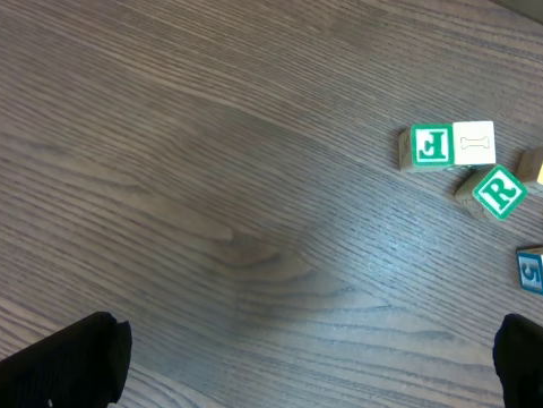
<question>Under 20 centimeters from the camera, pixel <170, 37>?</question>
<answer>nope</answer>
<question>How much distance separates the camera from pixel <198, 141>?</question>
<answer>29.2 centimeters</answer>
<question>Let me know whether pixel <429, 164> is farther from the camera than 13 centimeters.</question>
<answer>yep</answer>
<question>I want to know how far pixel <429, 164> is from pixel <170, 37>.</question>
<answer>22.2 centimeters</answer>
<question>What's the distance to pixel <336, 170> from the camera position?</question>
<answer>28.4 centimeters</answer>
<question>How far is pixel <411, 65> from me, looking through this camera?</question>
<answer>28.5 centimeters</answer>
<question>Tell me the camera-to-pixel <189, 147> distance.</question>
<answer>29.2 centimeters</answer>
